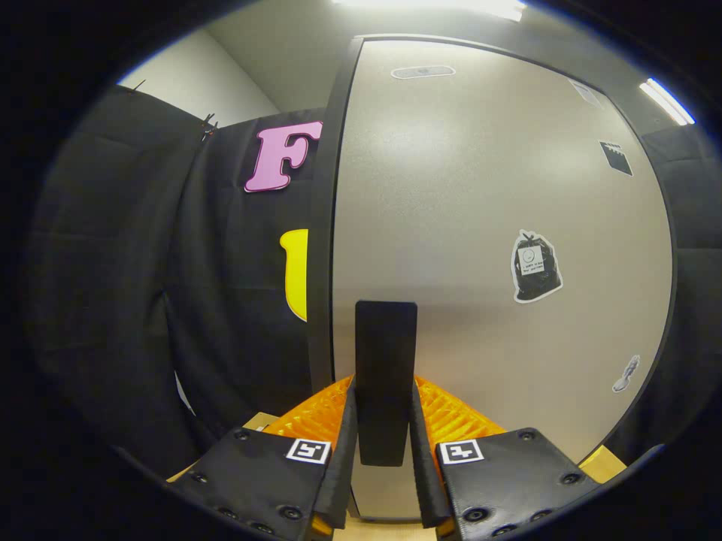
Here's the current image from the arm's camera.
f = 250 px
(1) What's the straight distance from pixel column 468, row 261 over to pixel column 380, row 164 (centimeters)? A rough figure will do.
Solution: 10
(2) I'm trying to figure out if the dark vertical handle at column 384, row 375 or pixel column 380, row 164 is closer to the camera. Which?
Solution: dark vertical handle at column 384, row 375
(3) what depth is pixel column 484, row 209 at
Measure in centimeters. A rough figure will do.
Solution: 14
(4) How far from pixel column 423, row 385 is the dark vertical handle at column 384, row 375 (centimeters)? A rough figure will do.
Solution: 3
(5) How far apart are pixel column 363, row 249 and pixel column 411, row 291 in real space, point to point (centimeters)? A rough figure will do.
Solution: 4
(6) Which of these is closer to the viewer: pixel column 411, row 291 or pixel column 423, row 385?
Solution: pixel column 423, row 385
